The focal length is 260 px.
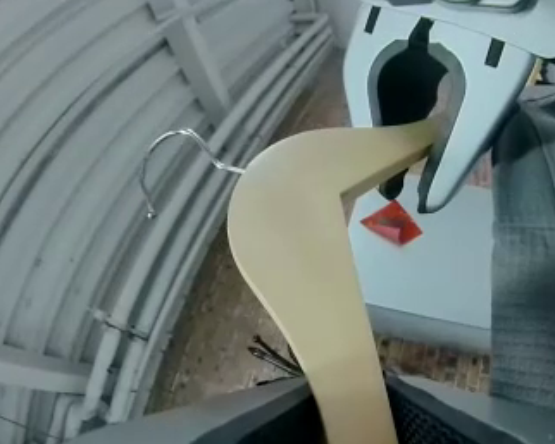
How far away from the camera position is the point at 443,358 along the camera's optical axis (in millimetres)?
927

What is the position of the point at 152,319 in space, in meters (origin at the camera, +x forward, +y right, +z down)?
(1.327, -0.681, 0.494)

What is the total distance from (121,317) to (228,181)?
3.358 ft

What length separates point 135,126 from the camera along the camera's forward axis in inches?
60.43

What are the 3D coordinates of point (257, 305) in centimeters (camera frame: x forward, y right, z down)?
(142.8, -12.2, 46.1)

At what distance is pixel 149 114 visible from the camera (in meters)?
1.60

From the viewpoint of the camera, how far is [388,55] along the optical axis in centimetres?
12.2

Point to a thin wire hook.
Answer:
[188, 133]

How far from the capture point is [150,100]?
1.58 metres

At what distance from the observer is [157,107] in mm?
1639

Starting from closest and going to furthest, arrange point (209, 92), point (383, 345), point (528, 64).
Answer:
point (528, 64) → point (383, 345) → point (209, 92)

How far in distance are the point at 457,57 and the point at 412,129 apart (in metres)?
0.04

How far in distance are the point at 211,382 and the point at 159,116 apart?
1.62 metres

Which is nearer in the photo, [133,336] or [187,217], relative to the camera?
[133,336]

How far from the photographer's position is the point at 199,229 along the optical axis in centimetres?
160.2

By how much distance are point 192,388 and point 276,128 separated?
78.95 inches

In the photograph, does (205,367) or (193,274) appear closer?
(205,367)

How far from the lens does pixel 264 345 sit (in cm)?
69.1
